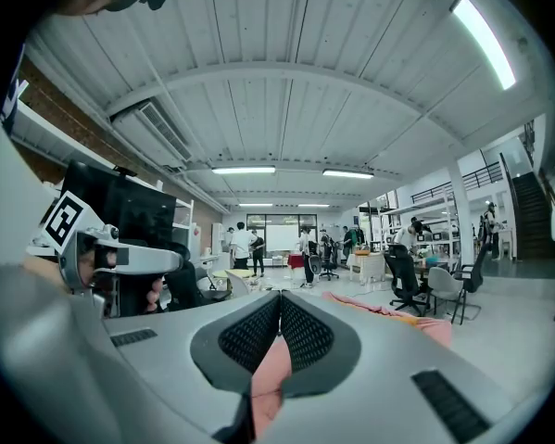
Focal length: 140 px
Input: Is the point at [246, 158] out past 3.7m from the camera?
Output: no
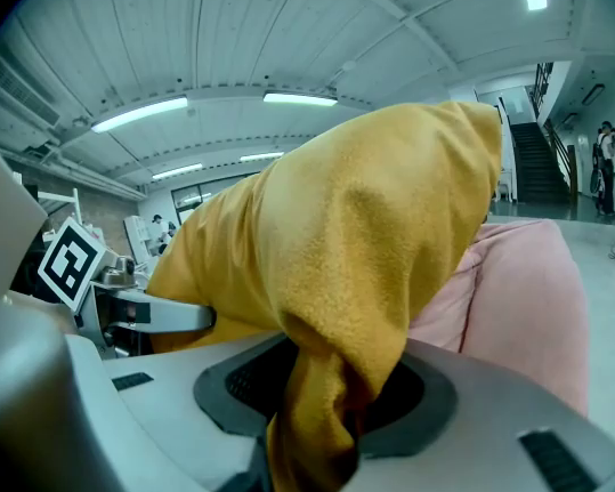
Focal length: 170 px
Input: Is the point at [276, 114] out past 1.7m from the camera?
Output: yes
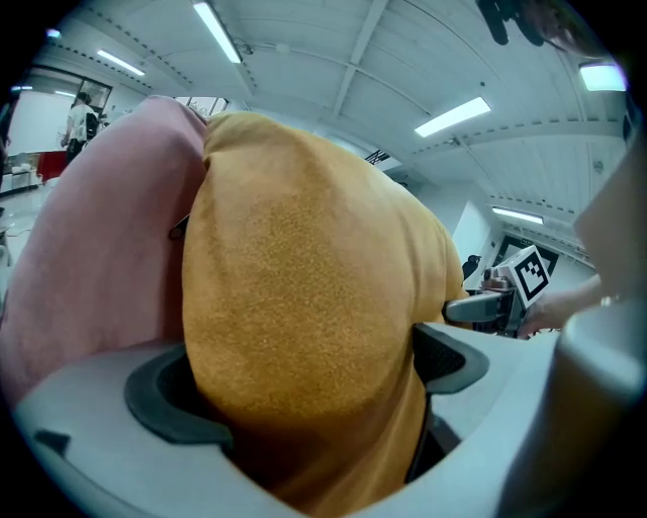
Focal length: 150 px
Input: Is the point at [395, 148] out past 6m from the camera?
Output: no
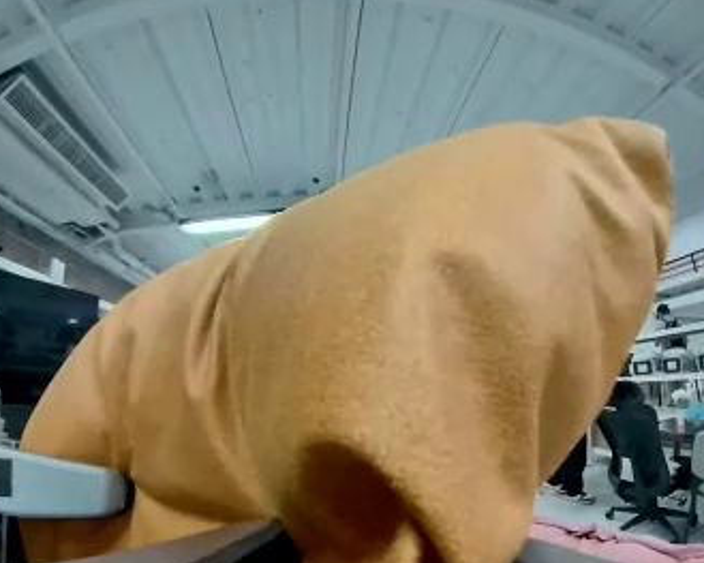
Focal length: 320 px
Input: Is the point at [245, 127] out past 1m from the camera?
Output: yes
